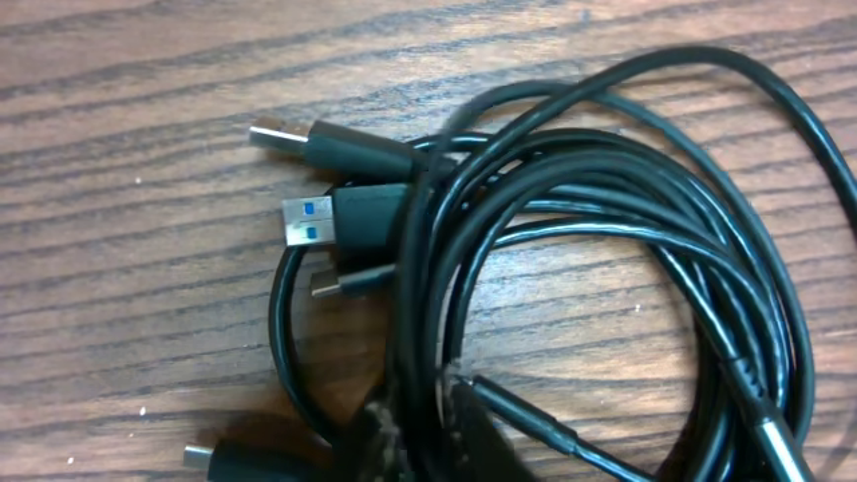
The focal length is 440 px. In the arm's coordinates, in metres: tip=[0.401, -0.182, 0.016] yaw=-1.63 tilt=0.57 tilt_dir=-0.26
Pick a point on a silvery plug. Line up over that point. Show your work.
Silvery plug: pixel (273, 134)
Spot straight below the gripper: (425, 395)
Gap right in the picture ≈ -0.039 m
Gap up in the picture ≈ 0.062 m
Picture right, in the arm's axes = (cos(yaw), sin(yaw)) = (cos(-1.63), sin(-1.63)) = (-0.059, -0.998)
Picture up, in the arm's axes = (-sin(yaw), cos(yaw)) = (0.998, -0.059)
Move = gap right * picture right + gap up * picture up = -0.039 * (-0.059, -0.998) + 0.062 * (0.998, -0.059) = (0.064, 0.035) m
Target = tip + move = (0.401, -0.182) + (0.064, 0.035) = (0.465, -0.147) m
Distance to move = sqrt(0.064^2 + 0.035^2) = 0.073 m
Lined up before moving (within 0.02 m)? 0.073 >= 0.02, so no
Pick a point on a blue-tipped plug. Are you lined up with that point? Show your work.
Blue-tipped plug: pixel (307, 220)
Spot straight below the gripper: (425, 395)
Gap right in the picture ≈ -0.028 m
Gap up in the picture ≈ 0.039 m
Picture right, in the arm's axes = (cos(yaw), sin(yaw)) = (cos(-1.63), sin(-1.63)) = (-0.059, -0.998)
Picture up, in the arm's axes = (-sin(yaw), cos(yaw)) = (0.998, -0.059)
Move = gap right * picture right + gap up * picture up = -0.028 * (-0.059, -0.998) + 0.039 * (0.998, -0.059) = (0.041, 0.026) m
Target = tip + move = (0.401, -0.182) + (0.041, 0.026) = (0.442, -0.156) m
Distance to move = sqrt(0.041^2 + 0.026^2) = 0.049 m
Lined up (within 0.02 m)? 0.049 >= 0.02, so no
